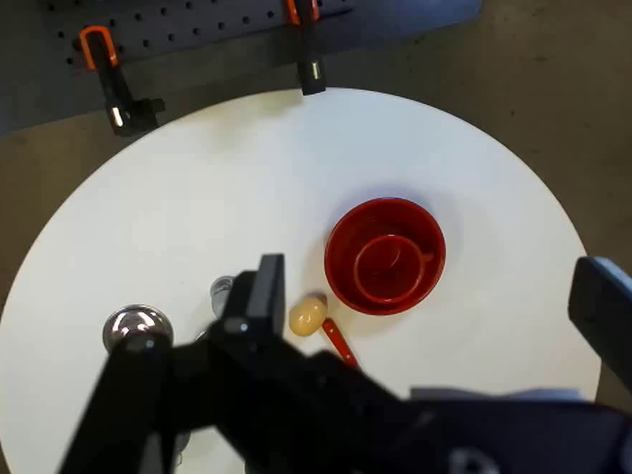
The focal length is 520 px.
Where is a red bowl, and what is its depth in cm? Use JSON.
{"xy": [345, 245], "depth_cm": 66.3}
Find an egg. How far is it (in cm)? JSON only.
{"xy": [307, 316], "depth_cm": 69.3}
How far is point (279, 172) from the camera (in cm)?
68.9
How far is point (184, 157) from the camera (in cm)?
67.1
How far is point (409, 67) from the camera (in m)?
1.42
